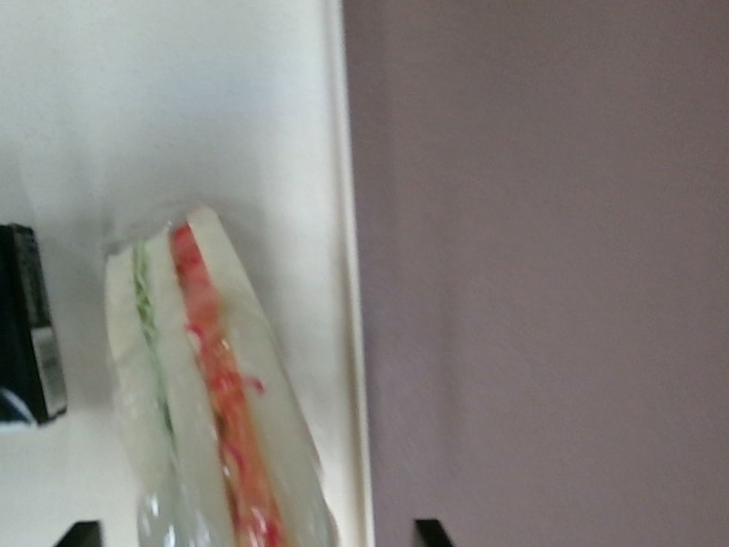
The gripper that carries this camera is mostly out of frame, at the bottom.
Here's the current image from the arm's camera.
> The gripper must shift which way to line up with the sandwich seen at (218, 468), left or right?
left
